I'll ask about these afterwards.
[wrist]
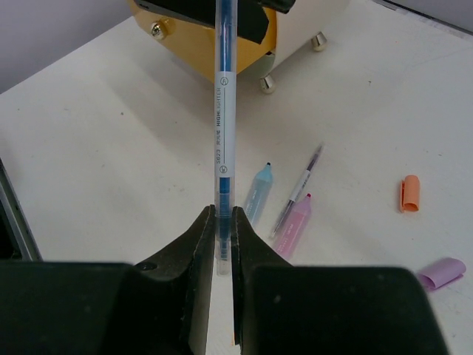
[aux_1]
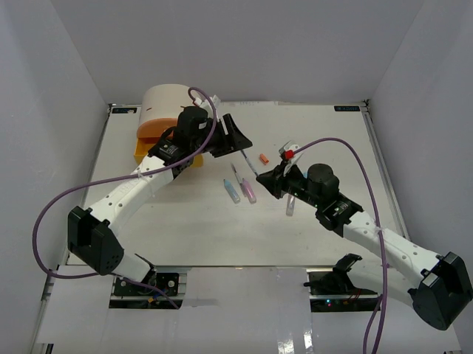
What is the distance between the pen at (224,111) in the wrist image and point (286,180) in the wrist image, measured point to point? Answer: Around 10.4 in
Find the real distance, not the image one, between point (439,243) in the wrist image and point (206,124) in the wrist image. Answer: Around 13.6 in
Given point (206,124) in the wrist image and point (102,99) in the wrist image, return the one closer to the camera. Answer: Point (206,124) in the wrist image
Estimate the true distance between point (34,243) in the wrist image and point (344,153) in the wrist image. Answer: Around 17.8 in
